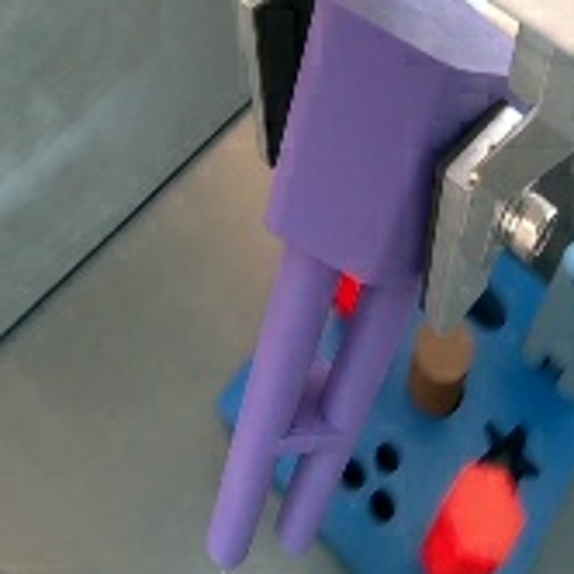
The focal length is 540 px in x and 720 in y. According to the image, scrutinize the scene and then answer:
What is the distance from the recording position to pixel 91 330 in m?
0.51

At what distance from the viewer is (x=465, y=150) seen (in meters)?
0.11

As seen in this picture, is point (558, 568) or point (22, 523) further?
point (22, 523)

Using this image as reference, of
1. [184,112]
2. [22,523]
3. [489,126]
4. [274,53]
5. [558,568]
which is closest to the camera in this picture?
[489,126]

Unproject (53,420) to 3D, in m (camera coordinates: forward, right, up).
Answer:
(0.479, -0.199, -0.086)

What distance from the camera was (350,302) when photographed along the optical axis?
1.351 ft

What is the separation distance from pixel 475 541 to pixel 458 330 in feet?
0.42

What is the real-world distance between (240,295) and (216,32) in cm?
21.9

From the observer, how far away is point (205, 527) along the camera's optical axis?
0.43m

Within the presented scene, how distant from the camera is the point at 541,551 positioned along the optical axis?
1.289 feet

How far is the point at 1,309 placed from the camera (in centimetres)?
50.9

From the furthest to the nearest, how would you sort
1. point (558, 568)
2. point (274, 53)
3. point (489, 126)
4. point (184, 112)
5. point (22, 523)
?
point (184, 112), point (22, 523), point (558, 568), point (274, 53), point (489, 126)

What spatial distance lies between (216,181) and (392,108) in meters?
0.47

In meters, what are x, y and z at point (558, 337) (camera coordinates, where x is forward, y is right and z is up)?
(0.358, 0.189, -0.026)

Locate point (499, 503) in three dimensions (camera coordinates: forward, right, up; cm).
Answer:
(26.8, 11.1, -8.5)

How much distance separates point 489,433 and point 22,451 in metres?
0.38

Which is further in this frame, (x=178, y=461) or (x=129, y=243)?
(x=129, y=243)

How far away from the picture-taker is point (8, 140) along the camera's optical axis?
50.8 cm

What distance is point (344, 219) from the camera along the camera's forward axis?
12.4cm

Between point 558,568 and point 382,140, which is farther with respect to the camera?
point 558,568

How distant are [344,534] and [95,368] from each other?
0.840ft

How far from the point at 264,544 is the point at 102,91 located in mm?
351

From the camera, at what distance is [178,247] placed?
21.15 inches
